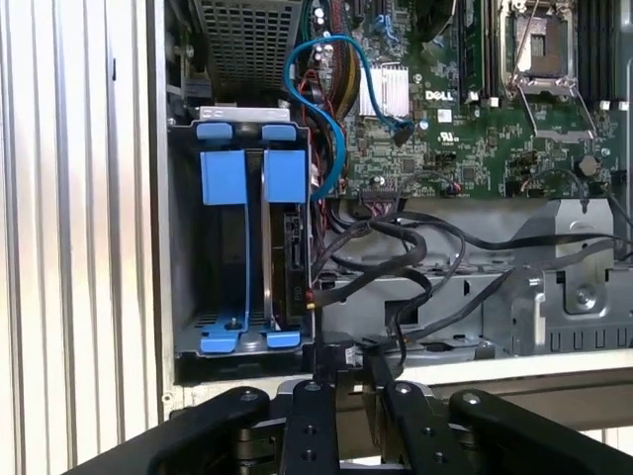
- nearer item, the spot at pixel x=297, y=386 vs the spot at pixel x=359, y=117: the spot at pixel x=297, y=386
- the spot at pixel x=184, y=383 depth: 18.0 centimetres
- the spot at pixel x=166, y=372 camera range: 18.0 centimetres
